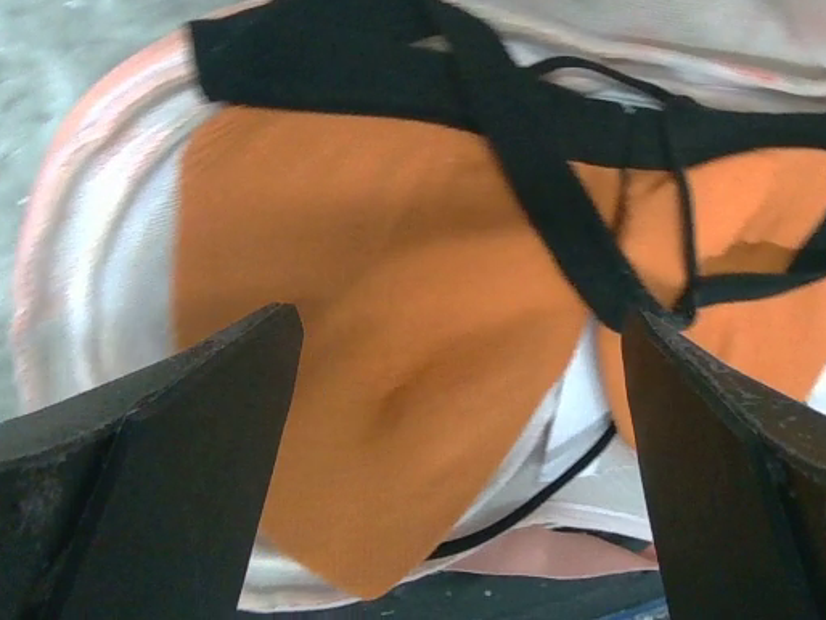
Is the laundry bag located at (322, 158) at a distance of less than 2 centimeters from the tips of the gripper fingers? No
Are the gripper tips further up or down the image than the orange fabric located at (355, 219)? Down
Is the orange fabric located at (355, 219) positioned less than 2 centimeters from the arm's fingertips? No
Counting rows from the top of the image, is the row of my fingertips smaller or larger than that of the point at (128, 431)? Smaller
